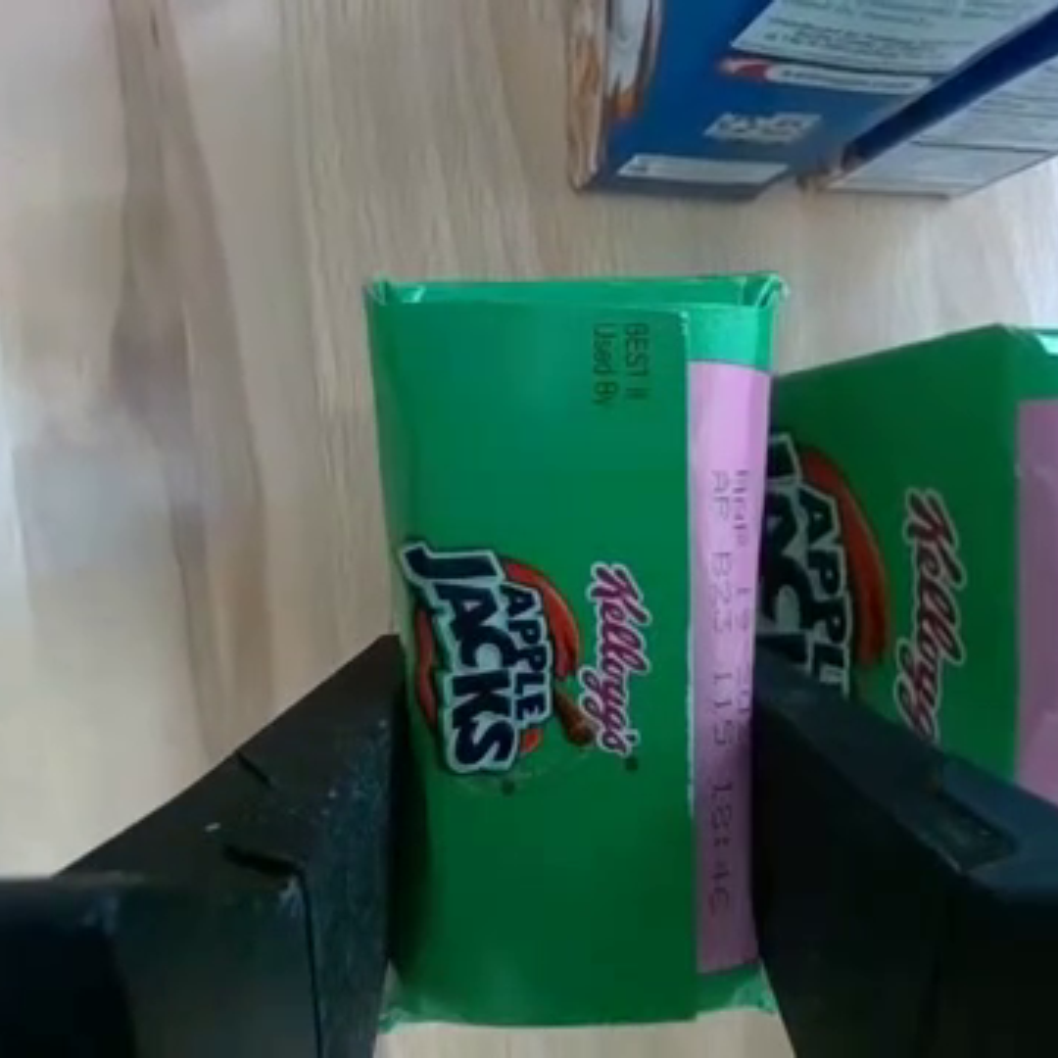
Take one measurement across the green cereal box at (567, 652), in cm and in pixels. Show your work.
Physical span ≈ 3.2 cm
Endpoints: (409, 655), (750, 649)
Span in pixels = √((750 − 409)² + (655 − 649)²) = 341 px
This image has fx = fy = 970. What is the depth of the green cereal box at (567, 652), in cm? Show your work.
Depth = focal length × physical span ÷ span in pixels = 970 × 3.2 ÷ 341 = 9.1 cm
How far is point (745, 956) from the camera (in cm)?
9.0
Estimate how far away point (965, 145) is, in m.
0.20
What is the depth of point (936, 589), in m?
0.11
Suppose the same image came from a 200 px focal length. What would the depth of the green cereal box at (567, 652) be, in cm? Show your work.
Depth = focal length × physical span ÷ span in pixels = 200 × 3.2 ÷ 341 = 1.9 cm
